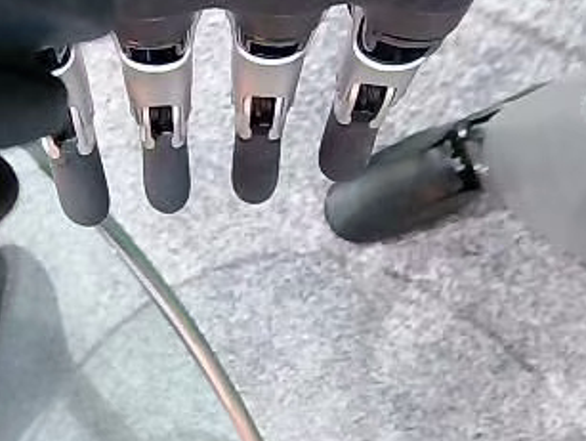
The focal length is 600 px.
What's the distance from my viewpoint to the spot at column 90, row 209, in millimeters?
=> Roughly 143 millimeters from the viewpoint.
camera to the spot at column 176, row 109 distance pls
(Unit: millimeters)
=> 147 millimeters, roughly.
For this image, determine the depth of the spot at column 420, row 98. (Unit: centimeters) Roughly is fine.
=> Roughly 55 centimeters from the viewpoint.
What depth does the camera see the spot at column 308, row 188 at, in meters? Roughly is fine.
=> It's roughly 0.56 meters from the lens.
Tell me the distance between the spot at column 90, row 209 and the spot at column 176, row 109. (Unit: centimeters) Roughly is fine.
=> Just about 3 centimeters.
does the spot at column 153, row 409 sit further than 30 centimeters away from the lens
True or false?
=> true
